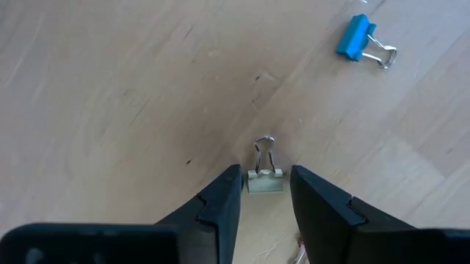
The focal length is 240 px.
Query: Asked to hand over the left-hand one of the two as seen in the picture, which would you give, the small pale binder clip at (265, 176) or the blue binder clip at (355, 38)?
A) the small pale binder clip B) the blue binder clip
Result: A
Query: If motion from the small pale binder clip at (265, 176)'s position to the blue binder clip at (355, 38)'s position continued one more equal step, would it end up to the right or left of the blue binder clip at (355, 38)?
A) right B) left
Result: A
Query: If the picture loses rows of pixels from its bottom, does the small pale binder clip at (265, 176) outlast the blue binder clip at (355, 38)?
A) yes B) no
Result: B
